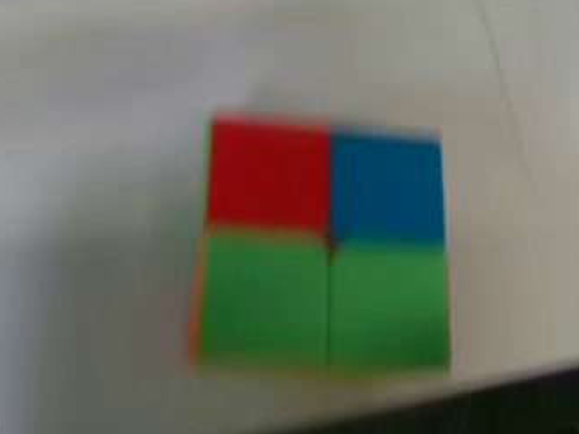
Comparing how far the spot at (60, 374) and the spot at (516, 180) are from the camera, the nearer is the spot at (60, 374).
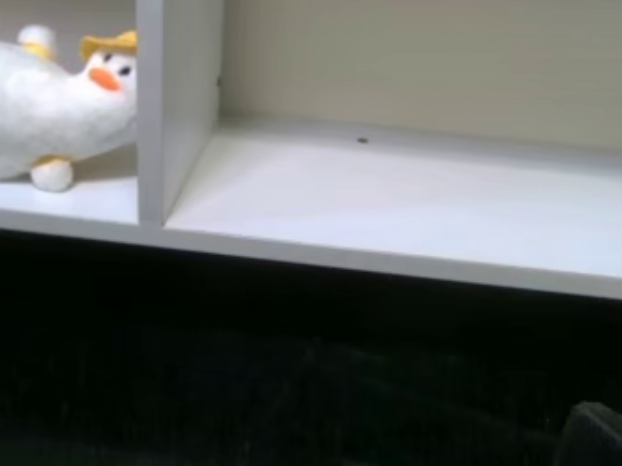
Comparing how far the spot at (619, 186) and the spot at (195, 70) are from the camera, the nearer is the spot at (195, 70).
